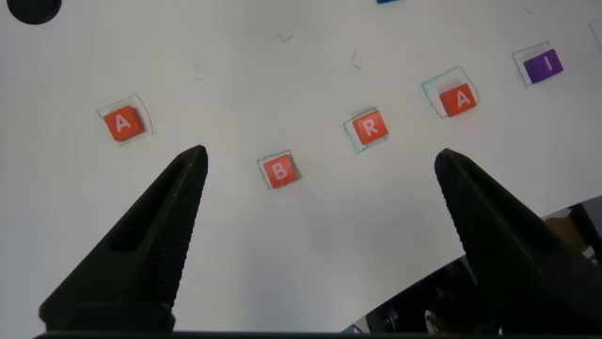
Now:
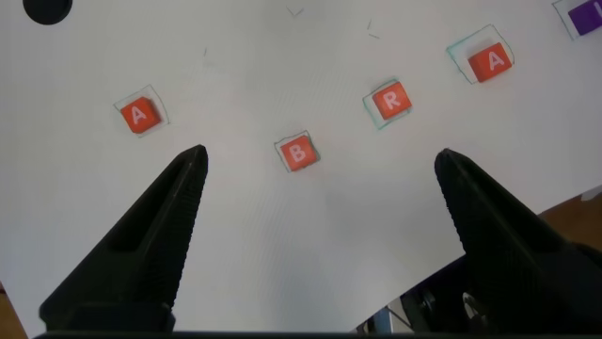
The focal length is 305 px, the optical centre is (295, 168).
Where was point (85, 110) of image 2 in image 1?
[65, 114]
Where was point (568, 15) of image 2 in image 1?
[523, 65]
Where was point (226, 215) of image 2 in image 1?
[204, 227]
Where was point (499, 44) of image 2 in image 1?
[466, 85]
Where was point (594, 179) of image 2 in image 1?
[541, 210]
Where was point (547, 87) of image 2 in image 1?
[505, 125]
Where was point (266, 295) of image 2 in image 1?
[240, 309]
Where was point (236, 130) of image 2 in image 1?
[221, 145]
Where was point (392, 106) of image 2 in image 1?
[370, 133]
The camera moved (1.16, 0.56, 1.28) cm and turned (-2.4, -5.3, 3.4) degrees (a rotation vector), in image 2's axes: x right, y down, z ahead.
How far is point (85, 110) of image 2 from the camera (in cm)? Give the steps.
In image 1: (65, 114)
Lens distortion: small
With the camera's turn undone = (65, 114) rotated by (2.4, 5.3, -3.4) degrees = (102, 117)
Shift in x = 102 - 85 = 17 px
Pixels from centre = 102 - 295 = -193 px
Depth = (focal length * move right - pixels from centre * move ahead) / shift = (305 * 1.16 - (-193) * 1.28) / 17 = (353.8 - (-247.04)) / 17 = 600.84 / 17 = 35.3 cm
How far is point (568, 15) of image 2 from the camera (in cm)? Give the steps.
In image 1: (523, 65)
Lens distortion: small
With the camera's turn undone = (523, 65) rotated by (2.4, 5.3, -3.4) degrees = (567, 26)
Shift in y = 26 - 15 = 11 px
Pixels from centre = 26 - 168 = -142 px
Depth = (focal length * move down - pixels from centre * move ahead) / shift = (305 * 0.56 - (-142) * 1.28) / 11 = (170.8 - (-181.76)) / 11 = 352.56 / 11 = 32.1 cm
